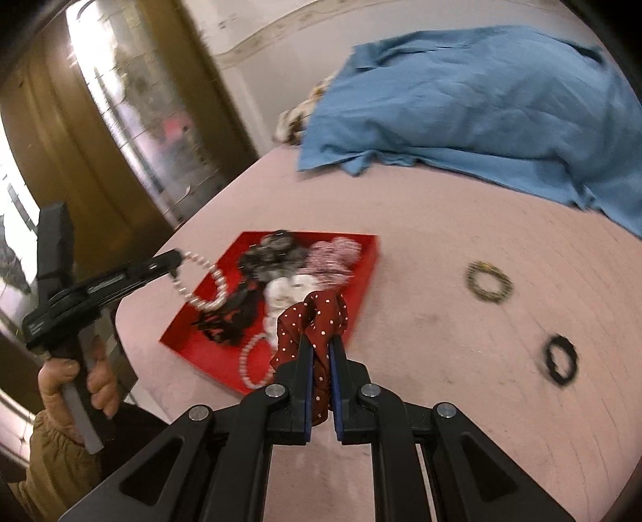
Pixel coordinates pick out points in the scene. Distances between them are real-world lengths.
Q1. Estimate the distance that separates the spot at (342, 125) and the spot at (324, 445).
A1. About 64.3 cm

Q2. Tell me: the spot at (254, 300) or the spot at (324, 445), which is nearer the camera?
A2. The spot at (324, 445)

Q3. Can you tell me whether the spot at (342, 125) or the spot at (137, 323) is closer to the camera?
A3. The spot at (137, 323)

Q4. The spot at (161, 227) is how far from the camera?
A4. About 88.8 cm

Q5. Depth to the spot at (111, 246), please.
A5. About 71.8 cm

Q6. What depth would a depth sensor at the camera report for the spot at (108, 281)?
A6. About 13.3 cm

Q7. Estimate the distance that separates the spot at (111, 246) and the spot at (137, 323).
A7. About 57.6 cm

